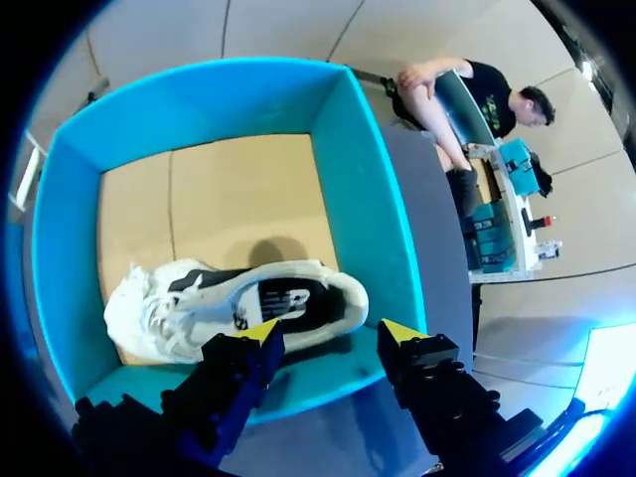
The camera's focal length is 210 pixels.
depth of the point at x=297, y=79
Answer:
17.3 centimeters
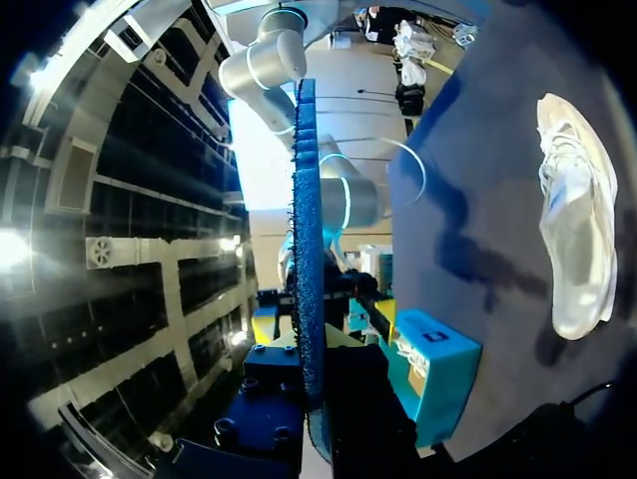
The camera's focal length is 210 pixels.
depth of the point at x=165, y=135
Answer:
331.7 centimeters
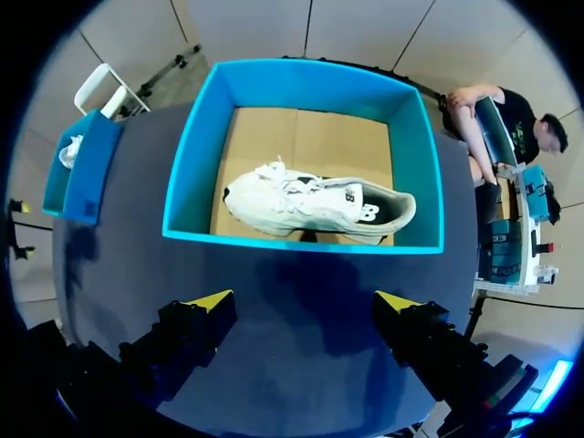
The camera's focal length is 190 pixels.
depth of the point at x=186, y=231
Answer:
24.2 centimeters
